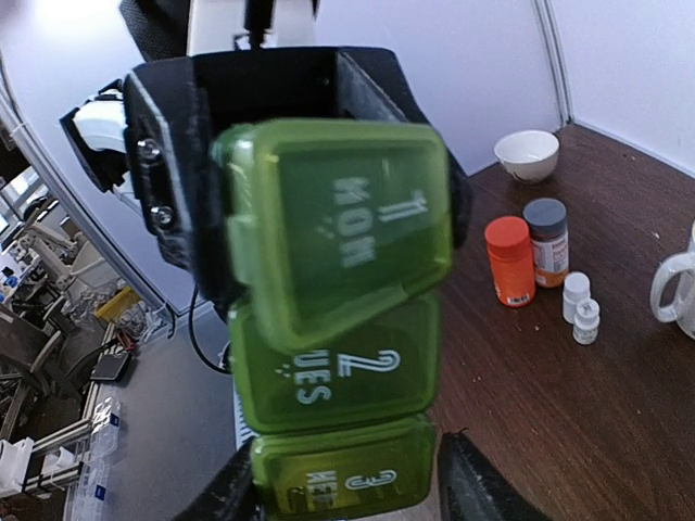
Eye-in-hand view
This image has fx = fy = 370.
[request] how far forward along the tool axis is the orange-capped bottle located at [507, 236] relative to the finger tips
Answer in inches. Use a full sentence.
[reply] Along the gripper's pointing direction, the orange-capped bottle located at [507, 236] lies ahead of the fingertips by 11.7 in.
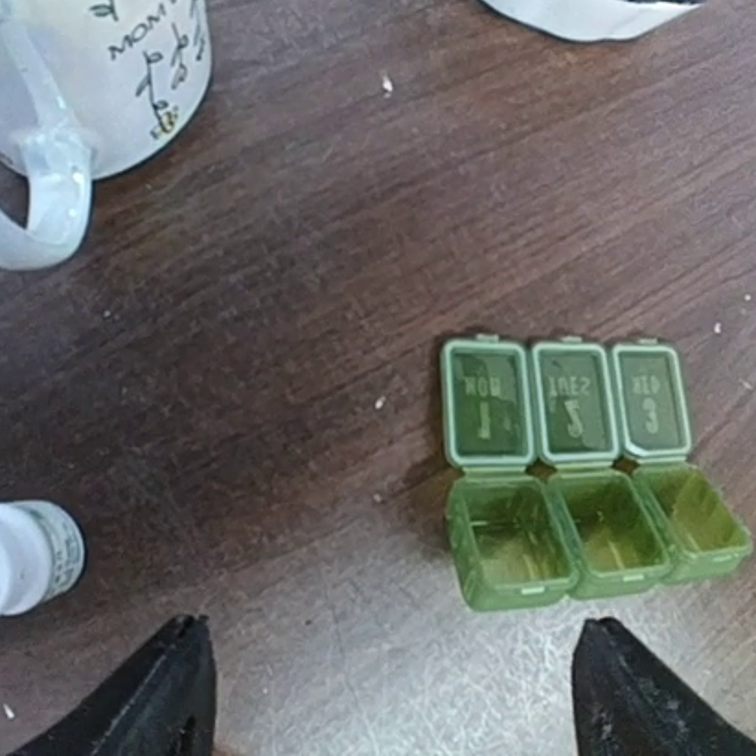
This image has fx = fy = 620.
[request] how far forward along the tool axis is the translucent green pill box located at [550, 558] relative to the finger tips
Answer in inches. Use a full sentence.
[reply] Along the gripper's pointing direction, the translucent green pill box located at [550, 558] lies ahead of the fingertips by 2.4 in.
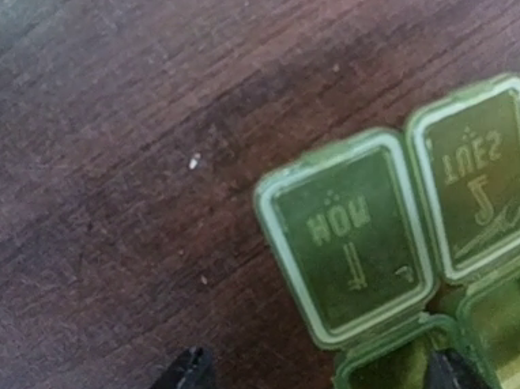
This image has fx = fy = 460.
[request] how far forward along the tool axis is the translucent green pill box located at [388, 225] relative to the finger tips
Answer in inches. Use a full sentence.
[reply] Along the gripper's pointing direction, the translucent green pill box located at [388, 225] lies ahead of the fingertips by 0.3 in.
